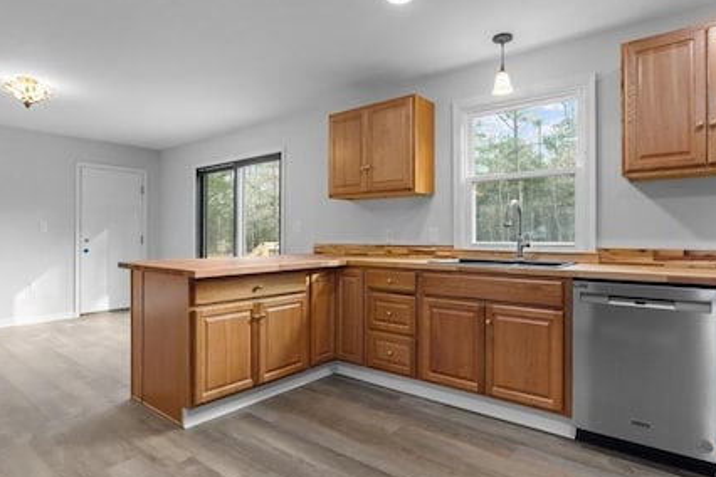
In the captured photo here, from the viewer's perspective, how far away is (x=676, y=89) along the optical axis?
7.36 feet

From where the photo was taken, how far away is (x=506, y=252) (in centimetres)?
314

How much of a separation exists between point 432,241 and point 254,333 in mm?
1590

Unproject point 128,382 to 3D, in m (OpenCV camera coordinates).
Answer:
(-1.70, 1.06, 3.22)

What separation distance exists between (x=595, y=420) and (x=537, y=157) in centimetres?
173

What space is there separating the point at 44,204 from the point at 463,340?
5.38 metres

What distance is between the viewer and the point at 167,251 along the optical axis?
646 cm

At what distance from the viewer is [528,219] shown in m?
3.09

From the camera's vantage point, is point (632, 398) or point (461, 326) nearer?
point (632, 398)

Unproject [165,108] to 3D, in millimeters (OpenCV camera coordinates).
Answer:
(-2015, -1370, 4474)

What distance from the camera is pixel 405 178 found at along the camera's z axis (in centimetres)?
331

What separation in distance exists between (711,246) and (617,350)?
89 centimetres

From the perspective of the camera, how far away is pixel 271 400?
2.88m

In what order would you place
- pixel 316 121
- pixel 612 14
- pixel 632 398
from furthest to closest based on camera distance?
pixel 316 121, pixel 612 14, pixel 632 398

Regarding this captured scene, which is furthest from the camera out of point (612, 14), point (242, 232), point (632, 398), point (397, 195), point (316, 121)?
point (242, 232)

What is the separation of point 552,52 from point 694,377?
2.14 meters

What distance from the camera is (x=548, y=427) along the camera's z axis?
243cm

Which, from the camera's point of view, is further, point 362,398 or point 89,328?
point 89,328

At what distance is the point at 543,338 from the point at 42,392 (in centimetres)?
330

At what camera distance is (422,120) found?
3.36 meters

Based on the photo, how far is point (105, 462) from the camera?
6.90 ft

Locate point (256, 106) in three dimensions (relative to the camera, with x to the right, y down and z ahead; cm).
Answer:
(-106, -138, 444)

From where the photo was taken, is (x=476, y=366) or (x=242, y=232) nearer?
(x=476, y=366)
